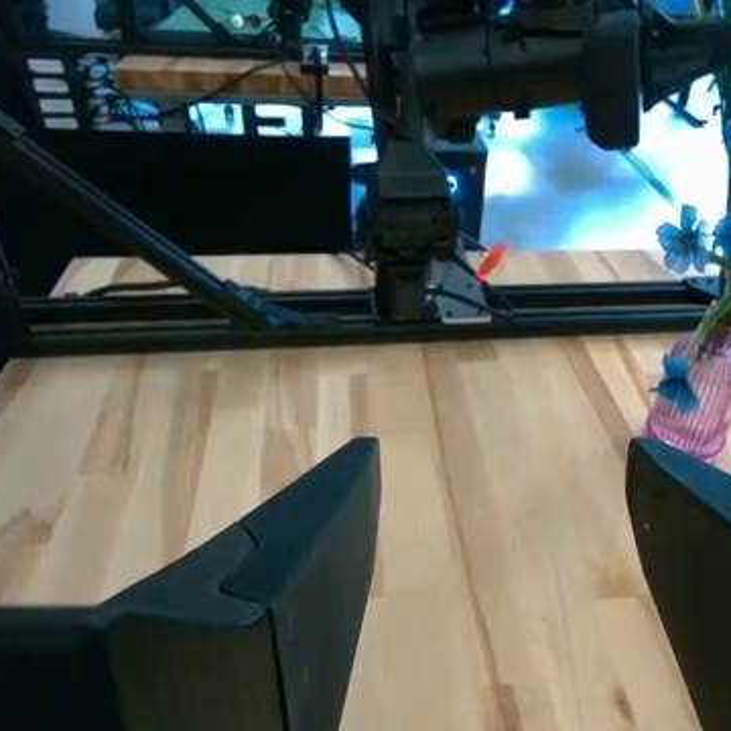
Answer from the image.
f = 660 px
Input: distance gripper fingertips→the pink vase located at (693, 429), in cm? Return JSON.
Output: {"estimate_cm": 44.8}
